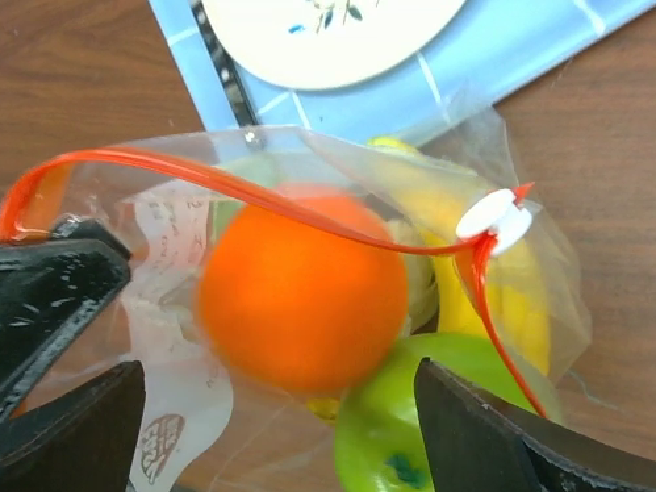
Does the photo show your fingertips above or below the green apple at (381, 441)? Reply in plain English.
In the photo, the fingertips are above the green apple at (381, 441).
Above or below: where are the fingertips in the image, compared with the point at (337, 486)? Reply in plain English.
In the image, the fingertips are above the point at (337, 486).
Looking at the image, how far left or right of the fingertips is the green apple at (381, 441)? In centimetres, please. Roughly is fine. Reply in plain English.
Best guess: 4 centimeters to the right.
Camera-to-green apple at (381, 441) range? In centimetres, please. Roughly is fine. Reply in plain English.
Somewhere near 20 centimeters.
